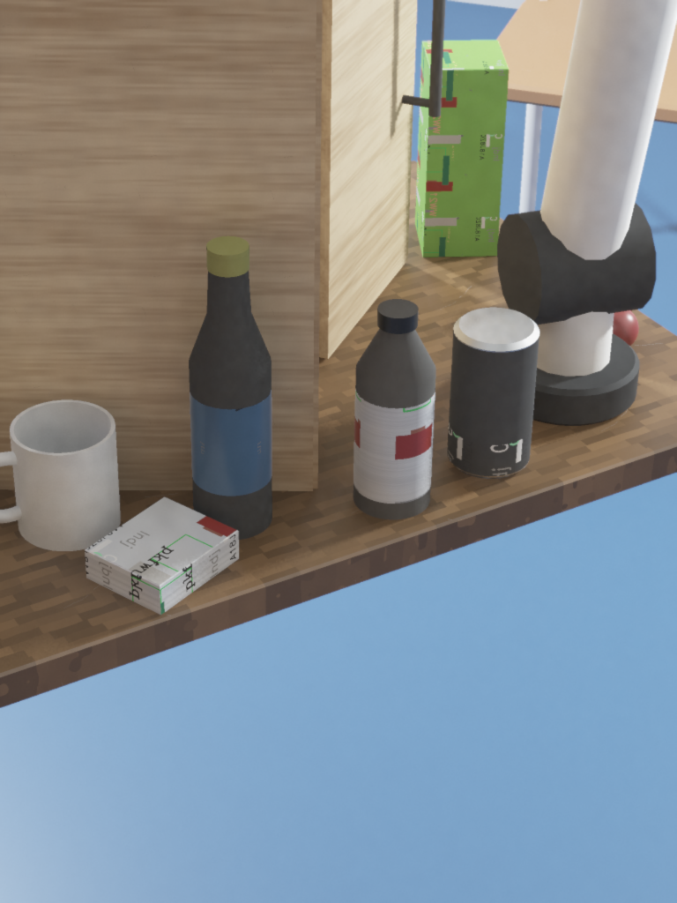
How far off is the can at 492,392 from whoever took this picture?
1.51 m.
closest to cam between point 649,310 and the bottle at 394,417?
The bottle at 394,417.
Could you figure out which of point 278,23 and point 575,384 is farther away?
Point 575,384.
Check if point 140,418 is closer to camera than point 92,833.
Yes.
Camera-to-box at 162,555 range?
1.41 m.
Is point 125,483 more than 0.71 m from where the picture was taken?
Yes.
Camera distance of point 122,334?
1.46 m.
